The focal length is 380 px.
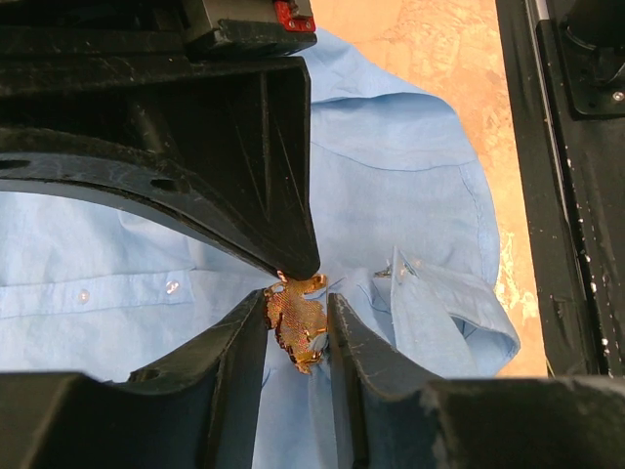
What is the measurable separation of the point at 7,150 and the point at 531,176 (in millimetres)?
377

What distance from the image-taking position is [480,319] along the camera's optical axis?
0.822 ft

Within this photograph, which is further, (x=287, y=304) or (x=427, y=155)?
(x=427, y=155)

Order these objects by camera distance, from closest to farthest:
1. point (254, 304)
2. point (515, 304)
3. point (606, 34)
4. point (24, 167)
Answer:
point (24, 167)
point (254, 304)
point (515, 304)
point (606, 34)

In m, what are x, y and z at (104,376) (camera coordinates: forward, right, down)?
(0.313, -0.179, 0.115)

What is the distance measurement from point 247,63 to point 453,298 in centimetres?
20.7

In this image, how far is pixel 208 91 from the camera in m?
0.108

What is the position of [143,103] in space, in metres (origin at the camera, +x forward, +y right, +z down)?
(0.085, -0.039, -0.030)

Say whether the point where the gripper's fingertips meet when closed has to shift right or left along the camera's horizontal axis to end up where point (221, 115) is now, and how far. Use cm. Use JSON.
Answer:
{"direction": "left", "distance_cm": 2.1}

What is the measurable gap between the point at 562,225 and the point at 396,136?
16.5cm

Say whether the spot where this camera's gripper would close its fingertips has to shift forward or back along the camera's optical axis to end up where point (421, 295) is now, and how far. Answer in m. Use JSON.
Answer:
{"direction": "forward", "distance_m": 0.053}

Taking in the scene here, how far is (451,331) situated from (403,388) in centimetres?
14.0

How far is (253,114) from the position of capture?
11.4 centimetres

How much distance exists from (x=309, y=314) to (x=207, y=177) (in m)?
0.069

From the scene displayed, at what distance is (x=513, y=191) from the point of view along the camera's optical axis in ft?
1.107

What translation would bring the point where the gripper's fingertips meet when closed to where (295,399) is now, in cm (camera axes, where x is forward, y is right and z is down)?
(12.4, -0.9, 9.1)

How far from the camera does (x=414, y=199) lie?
33.8cm

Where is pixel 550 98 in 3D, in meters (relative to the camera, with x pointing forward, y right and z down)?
(0.370, 0.227, -0.137)

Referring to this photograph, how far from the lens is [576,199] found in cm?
32.6

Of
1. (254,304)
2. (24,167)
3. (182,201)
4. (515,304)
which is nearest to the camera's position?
(24,167)

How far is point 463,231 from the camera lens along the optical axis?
32.0 centimetres

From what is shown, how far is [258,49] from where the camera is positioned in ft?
0.331

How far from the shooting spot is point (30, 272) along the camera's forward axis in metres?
0.353

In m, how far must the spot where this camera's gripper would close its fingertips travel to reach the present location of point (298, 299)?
0.000

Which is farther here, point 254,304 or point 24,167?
point 254,304

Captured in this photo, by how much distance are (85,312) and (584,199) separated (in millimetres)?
447

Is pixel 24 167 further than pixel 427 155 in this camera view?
No
